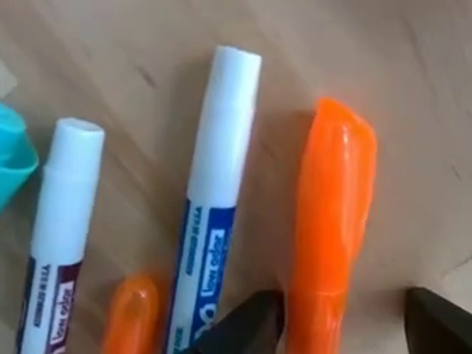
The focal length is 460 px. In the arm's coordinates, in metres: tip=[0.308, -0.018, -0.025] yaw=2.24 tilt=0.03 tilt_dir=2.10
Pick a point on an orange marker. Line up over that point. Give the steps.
Orange marker: pixel (323, 256)
Where the gripper would land: (345, 307)
Gap right in the image ≈ -0.007 m
Gap up in the image ≈ 0.019 m
Image right, in the arm's axes = (cos(yaw), sin(yaw)) = (cos(2.24), sin(2.24)) = (-0.620, 0.784)
Image up, in the arm's axes = (-sin(yaw), cos(yaw)) = (-0.784, -0.620)
Move = gap right × image right + gap up × image up = -0.007 × (-0.620, 0.784) + 0.019 × (-0.784, -0.620) = (-0.011, -0.017) m
Target = tip + move = (0.308, -0.018) + (-0.011, -0.017) = (0.297, -0.035) m
Distance to move = √((-0.011)² + (-0.017)²) = 0.02025 m
Already lined up (within 0.02 m)? 0.02025 ≥ 0.02, so no
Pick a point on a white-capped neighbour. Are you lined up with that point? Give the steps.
White-capped neighbour: pixel (212, 186)
Where the gripper would land: (345, 307)
Gap right in the image ≈ -0.027 m
Gap up in the image ≈ 0.033 m
Image right, in the arm's axes = (cos(yaw), sin(yaw)) = (cos(2.24), sin(2.24)) = (-0.620, 0.784)
Image up, in the arm's axes = (-sin(yaw), cos(yaw)) = (-0.784, -0.620)
Move = gap right × image right + gap up × image up = -0.027 × (-0.620, 0.784) + 0.033 × (-0.784, -0.620) = (-0.009, -0.042) m
Target = tip + move = (0.308, -0.018) + (-0.009, -0.042) = (0.299, -0.060) m
Distance to move = √((-0.009)² + (-0.042)²) = 0.043 m
Lined up (within 0.02 m)? 0.043 ≥ 0.02, so no
